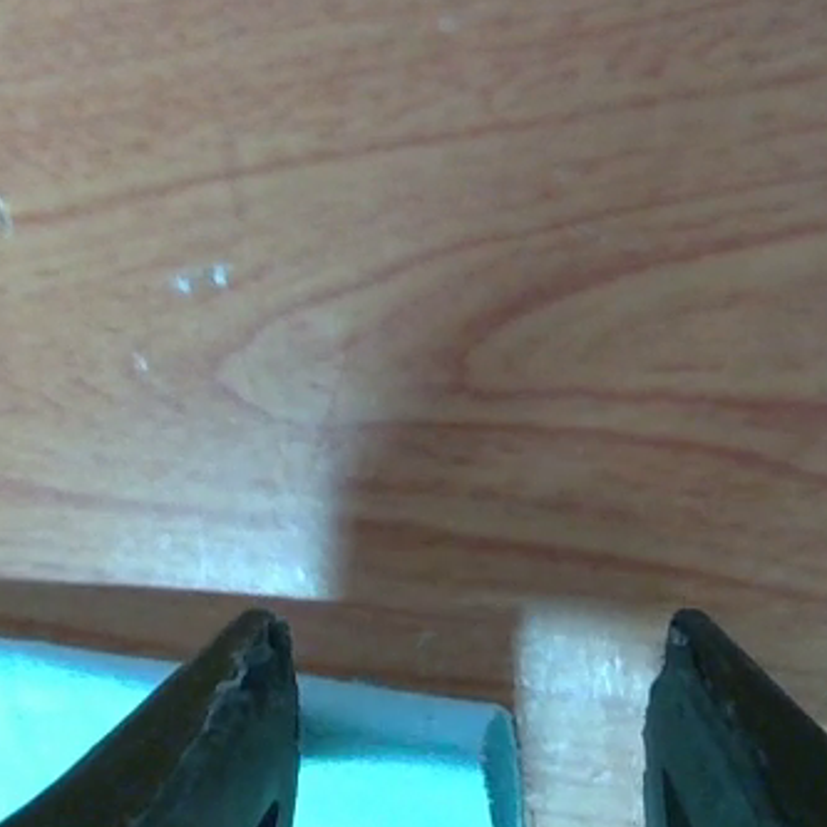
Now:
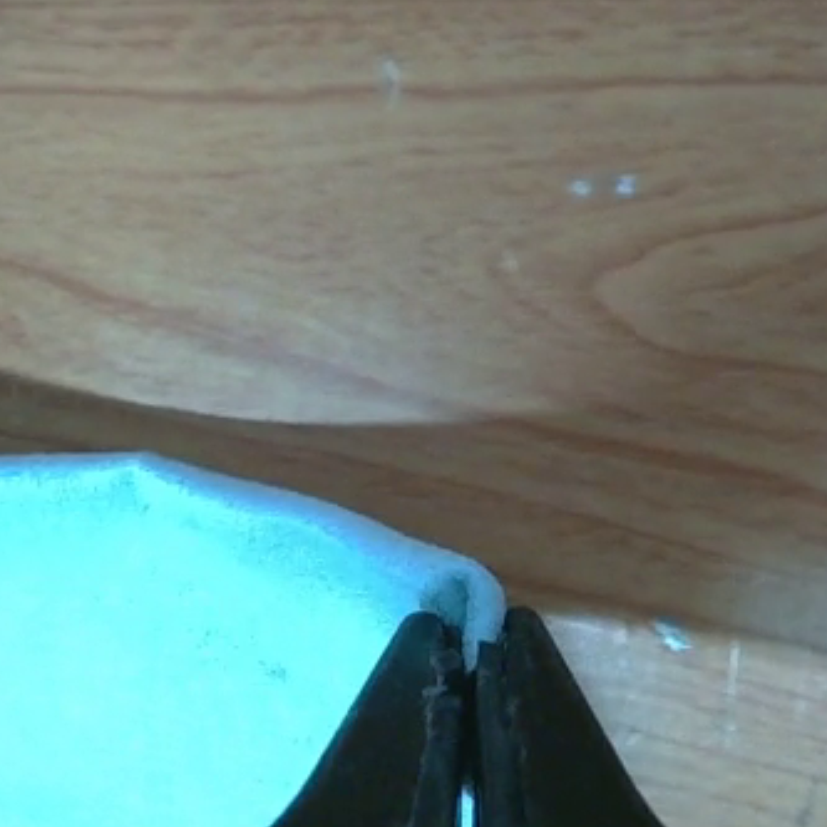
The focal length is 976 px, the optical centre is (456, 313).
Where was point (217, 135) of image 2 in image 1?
out of view
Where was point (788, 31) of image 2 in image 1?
[320, 112]
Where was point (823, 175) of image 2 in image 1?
[384, 239]
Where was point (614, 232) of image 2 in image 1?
[220, 321]
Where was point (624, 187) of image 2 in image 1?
[219, 277]
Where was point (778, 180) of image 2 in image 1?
[347, 250]
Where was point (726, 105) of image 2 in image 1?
[285, 189]
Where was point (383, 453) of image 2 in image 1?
[80, 556]
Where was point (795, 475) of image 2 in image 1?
[436, 524]
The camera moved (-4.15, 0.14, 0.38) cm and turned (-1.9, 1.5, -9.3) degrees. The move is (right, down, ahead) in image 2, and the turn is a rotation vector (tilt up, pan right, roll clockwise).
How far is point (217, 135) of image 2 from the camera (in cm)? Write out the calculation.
Same point in image 1: out of view, so can't triangulate
Depth ≈ 10.2 cm
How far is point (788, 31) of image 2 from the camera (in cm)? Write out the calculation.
Same point in image 1: (320, 112)
Lens distortion: small
With the camera's turn undone = (320, 112) rotated by (1.9, -1.5, 9.3) degrees = (330, 56)
Shift in x = 330 − 788 = -458 px
Pixels from centre = 330 − 456 = -126 px
Depth = (focal length × move right − pixels from centre × move ahead) / shift = (976 × (-4.15) − (-126) × 0.38) / (-458) = (-4050.4 − (-47.88)) / (-458) = -4002.52 / (-458) = 8.7 cm
